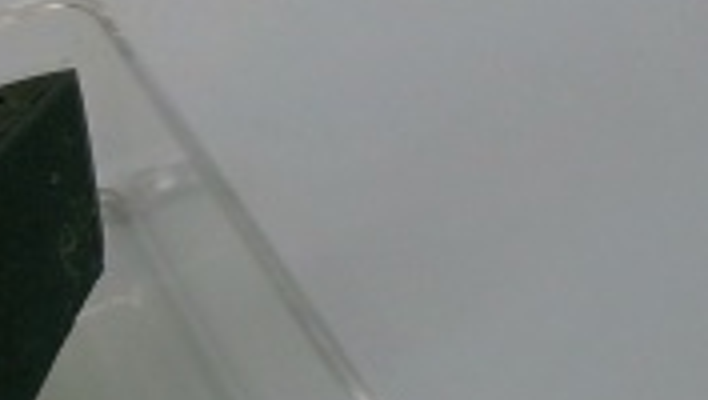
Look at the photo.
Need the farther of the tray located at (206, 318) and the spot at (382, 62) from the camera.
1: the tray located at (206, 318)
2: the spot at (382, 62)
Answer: 2
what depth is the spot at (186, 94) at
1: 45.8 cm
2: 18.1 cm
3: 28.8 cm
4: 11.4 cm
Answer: 3
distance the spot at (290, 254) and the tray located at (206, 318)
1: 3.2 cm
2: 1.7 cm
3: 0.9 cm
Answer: 1
